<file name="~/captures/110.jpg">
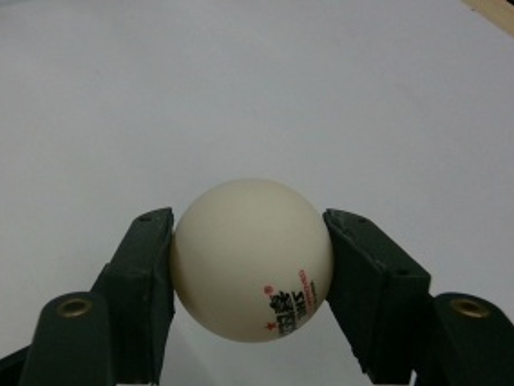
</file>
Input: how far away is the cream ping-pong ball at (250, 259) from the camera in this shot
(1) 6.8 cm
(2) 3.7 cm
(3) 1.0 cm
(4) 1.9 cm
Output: (1) 6.8 cm
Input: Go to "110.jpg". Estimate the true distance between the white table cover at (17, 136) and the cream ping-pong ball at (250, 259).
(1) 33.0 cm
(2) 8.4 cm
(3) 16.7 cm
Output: (3) 16.7 cm
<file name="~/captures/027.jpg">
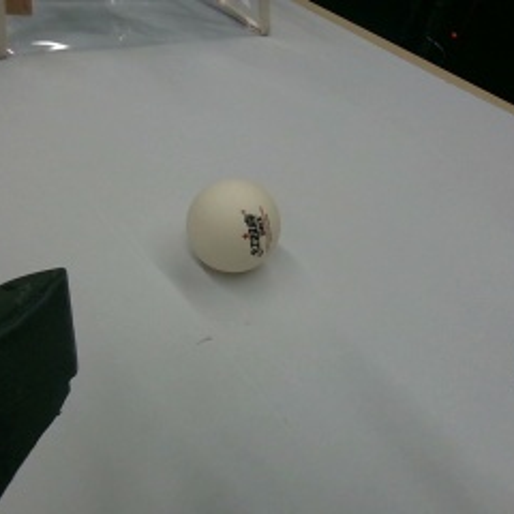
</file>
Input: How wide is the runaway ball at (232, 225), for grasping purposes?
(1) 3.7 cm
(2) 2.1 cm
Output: (1) 3.7 cm
